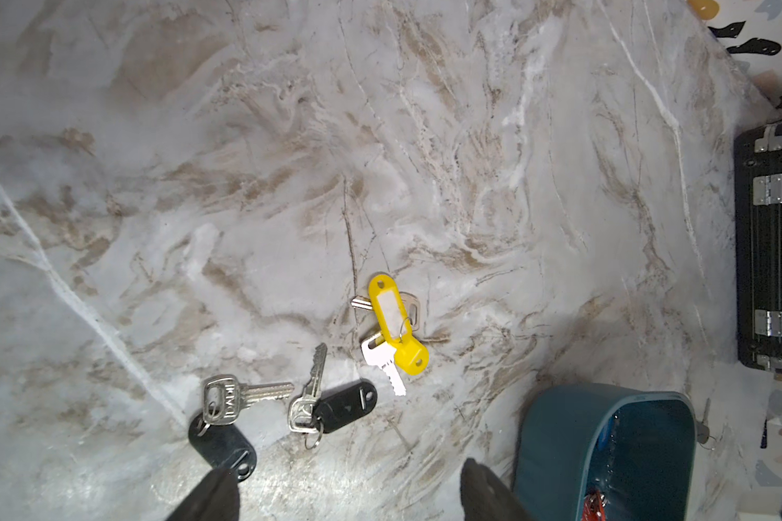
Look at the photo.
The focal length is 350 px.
**Does the black-tagged key @ (x=222, y=445) sit on the left-hand side of the gripper in this picture? Write 1 for yes and 0 for no.**
1

**Does the silver key @ (x=229, y=395) lie left or right of the jaws? Use a full sentence.**
Relative to the end effector, the silver key @ (x=229, y=395) falls on the left.

**Estimate how far from the lens the black-tagged key @ (x=222, y=445) is. (Unit: cm) A rough figure will do. Use a full sentence.**
Measured from the camera, the black-tagged key @ (x=222, y=445) is 20 centimetres away.

